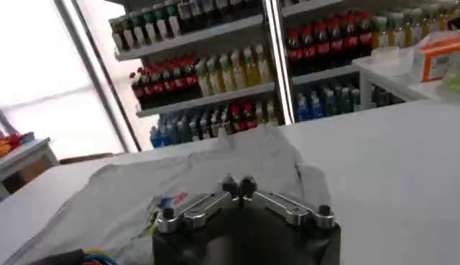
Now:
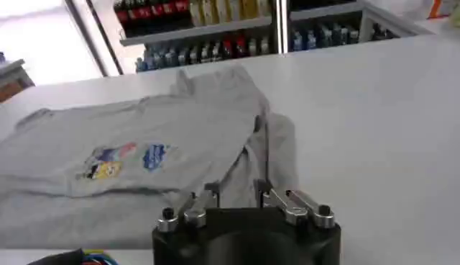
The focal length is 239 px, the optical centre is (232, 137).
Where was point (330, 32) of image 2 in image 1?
[332, 92]
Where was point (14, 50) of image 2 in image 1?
[44, 125]
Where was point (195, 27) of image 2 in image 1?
[204, 97]
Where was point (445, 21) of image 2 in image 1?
[438, 84]
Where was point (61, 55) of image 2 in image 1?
[84, 126]
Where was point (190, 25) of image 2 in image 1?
[199, 95]
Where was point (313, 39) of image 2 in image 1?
[317, 100]
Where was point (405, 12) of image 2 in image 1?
[398, 76]
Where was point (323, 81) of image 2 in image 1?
[326, 156]
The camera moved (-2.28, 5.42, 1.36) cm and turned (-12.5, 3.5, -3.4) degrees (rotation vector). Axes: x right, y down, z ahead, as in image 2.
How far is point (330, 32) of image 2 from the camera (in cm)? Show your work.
Same point in image 1: (332, 92)
Lens distortion: small
Without the rotation = (332, 92) rotated by (12.5, -3.5, 3.4) degrees = (325, 43)
Parallax in y = 43 - 32 = 11 px
Pixels from centre = 43 - 137 = -94 px
Depth = (focal length · move down - pixels from centre · move ahead) / parallax = (239 · 5.42 - (-94) · 1.36) / 11 = (1295.38 - (-127.84)) / 11 = 1423.22 / 11 = 129.4 cm
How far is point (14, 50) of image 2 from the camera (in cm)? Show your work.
Same point in image 1: (44, 125)
Lens distortion: small
Without the rotation = (44, 125) rotated by (12.5, -3.5, 3.4) degrees = (13, 56)
Parallax in y = 56 - 50 = 6 px, too small to triangulate
Depth by eye ≈ 225.0 cm
